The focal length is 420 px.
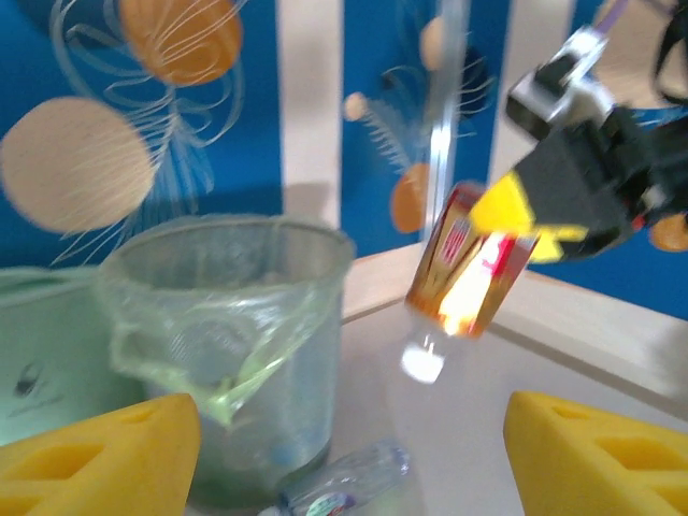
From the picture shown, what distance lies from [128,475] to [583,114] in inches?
12.03

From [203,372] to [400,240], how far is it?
0.674 m

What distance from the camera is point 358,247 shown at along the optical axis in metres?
0.901

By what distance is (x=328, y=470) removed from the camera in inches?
18.83

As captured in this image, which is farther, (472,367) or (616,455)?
(472,367)

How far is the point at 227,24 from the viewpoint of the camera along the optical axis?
2.000ft

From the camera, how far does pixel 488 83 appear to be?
848 mm

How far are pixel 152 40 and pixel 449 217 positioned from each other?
1.646 ft

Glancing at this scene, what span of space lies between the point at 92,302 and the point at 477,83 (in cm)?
79.8

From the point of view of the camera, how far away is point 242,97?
0.654 meters

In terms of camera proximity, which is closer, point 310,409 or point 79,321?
point 310,409

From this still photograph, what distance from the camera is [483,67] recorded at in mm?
849

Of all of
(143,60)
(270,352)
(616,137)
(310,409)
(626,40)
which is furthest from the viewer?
(626,40)

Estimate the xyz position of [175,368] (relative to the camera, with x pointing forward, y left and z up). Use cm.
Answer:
(37.3, 15.0, -9.8)

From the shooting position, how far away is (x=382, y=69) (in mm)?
811

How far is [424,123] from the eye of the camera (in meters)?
0.925

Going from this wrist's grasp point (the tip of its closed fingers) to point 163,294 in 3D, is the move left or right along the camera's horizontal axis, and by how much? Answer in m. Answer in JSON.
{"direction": "left", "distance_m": 0.151}

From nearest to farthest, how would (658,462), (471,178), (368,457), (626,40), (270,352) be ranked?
(658,462)
(270,352)
(368,457)
(626,40)
(471,178)

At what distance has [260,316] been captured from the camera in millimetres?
348

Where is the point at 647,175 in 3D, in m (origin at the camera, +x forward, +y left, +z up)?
(0.223, -0.162, 0.044)

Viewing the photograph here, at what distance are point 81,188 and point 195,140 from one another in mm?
168

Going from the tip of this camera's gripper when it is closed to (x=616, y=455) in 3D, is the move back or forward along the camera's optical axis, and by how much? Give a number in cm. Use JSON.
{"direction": "back", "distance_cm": 2.3}

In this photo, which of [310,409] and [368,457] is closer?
[310,409]

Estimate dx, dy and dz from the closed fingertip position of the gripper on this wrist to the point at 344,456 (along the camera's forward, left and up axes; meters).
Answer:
(0.462, 0.002, -0.228)

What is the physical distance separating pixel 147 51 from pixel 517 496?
731mm

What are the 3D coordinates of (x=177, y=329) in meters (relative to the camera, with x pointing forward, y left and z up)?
(0.345, 0.136, -0.059)

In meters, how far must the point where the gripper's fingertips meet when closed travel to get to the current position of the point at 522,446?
0.036
